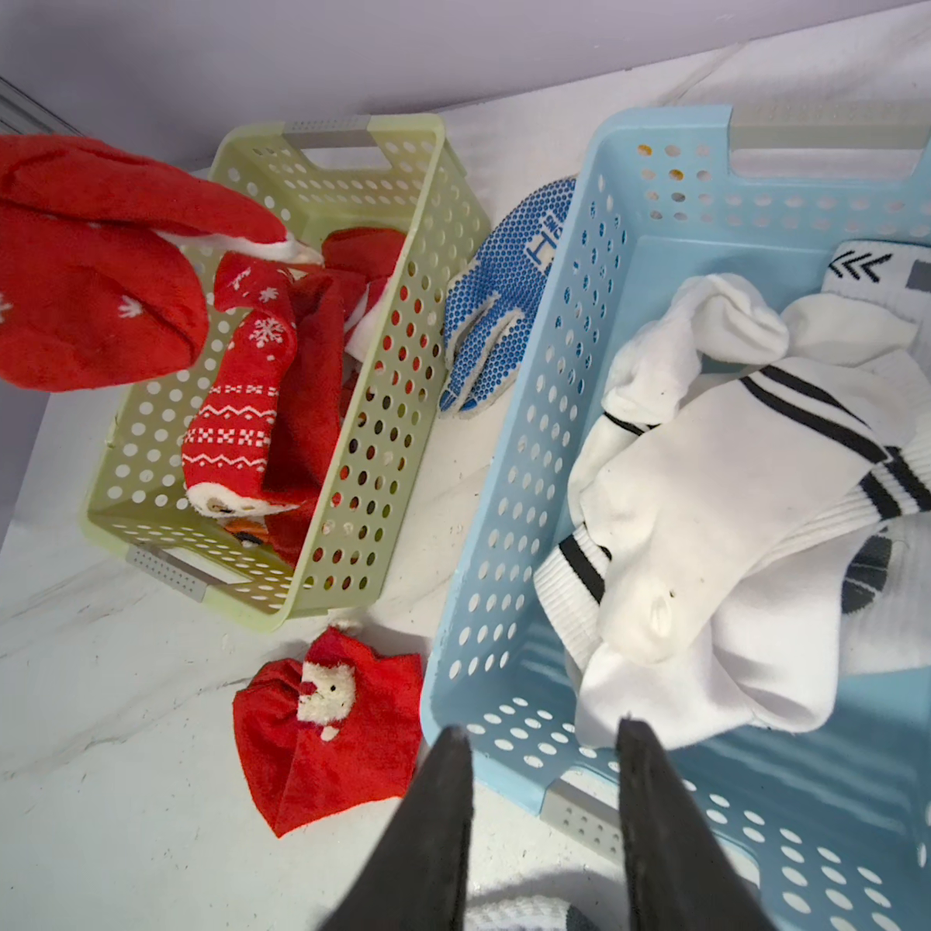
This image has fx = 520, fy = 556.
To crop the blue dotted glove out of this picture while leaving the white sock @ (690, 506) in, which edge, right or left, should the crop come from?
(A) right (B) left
(B) left
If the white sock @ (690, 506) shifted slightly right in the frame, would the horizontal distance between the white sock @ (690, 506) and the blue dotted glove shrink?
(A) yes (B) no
(B) no
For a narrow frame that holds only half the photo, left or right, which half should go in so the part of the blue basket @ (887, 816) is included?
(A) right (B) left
(A) right
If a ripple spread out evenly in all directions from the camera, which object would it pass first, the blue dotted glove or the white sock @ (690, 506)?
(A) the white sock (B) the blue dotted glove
(A) the white sock
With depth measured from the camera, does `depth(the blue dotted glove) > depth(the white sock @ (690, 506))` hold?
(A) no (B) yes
(B) yes
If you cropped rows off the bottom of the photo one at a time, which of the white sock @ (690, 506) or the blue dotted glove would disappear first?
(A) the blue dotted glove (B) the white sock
(B) the white sock
